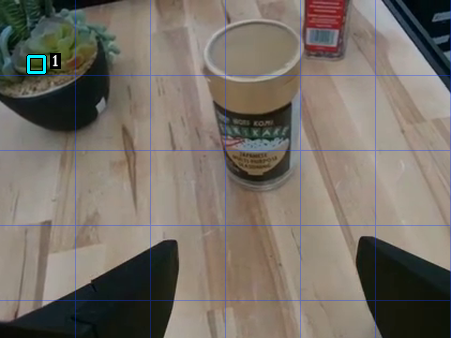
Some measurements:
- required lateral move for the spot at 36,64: left
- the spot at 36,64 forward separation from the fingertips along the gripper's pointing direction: 196 mm
